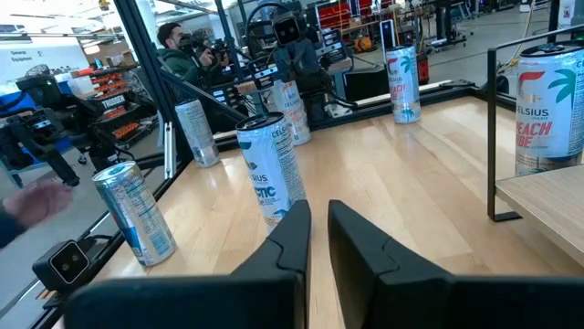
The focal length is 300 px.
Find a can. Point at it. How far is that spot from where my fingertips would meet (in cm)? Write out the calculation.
Where the fingertips would meet: pixel (319, 215), depth ≈ 10.9 cm
Can: pixel (120, 184), depth ≈ 35.3 cm
Forward = object depth - fingertip depth = 35.3 - 10.9 = 24.4 cm
Right of the fingertips ≈ -21.4 cm
Down from the fingertips ≈ 0.5 cm
Straight-line distance = √(forward² + right² + down²) = √(24.4² + (-21.4)² + 0.5²) = 32.5 cm
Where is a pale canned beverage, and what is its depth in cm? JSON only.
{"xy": [265, 135], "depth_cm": 29.9}
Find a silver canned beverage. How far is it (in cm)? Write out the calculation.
Pixel: (189, 110)
Opposite edges: (187, 103), (209, 165)
Apparent span = √((209 - 187)² + (165 - 103)²) = 66 px
Actual span ≈ 14.9 cm
Depth = focal length × actual span / apparent span = 300 × 14.9 / 66 = 67.7 cm
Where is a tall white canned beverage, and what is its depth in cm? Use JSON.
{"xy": [288, 101], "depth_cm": 63.6}
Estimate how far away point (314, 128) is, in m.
0.75
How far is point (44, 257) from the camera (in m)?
0.38
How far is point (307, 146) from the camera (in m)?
0.66
